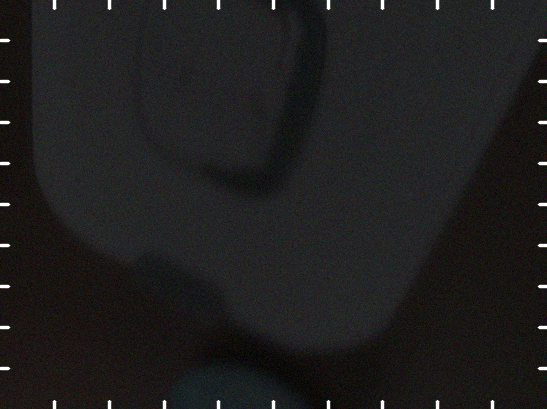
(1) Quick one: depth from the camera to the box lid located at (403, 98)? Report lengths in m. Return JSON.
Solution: {"value_m": 0.341}
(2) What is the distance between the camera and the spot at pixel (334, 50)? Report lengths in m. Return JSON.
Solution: {"value_m": 0.341}
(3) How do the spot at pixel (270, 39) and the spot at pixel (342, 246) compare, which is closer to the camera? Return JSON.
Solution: {"value": "spot at pixel (270, 39)"}
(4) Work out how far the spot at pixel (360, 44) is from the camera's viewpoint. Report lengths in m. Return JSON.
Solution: {"value_m": 0.334}
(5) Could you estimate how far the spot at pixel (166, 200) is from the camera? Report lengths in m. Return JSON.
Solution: {"value_m": 0.441}
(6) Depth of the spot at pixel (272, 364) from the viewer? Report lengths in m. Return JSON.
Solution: {"value_m": 0.760}
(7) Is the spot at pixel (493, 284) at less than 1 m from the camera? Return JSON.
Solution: {"value": true}
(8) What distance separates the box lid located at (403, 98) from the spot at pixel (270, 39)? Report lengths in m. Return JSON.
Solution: {"value_m": 0.064}
